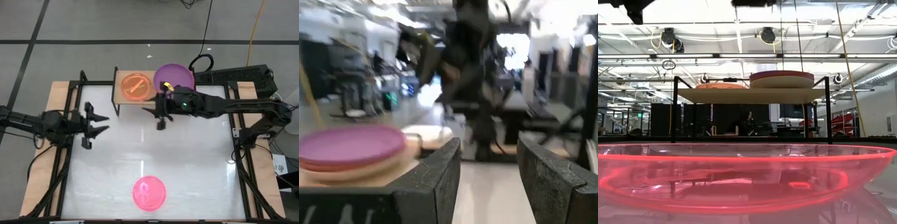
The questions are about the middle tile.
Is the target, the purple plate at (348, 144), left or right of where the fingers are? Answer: Left!
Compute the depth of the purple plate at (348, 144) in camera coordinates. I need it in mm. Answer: The camera is 431 mm from the purple plate at (348, 144).
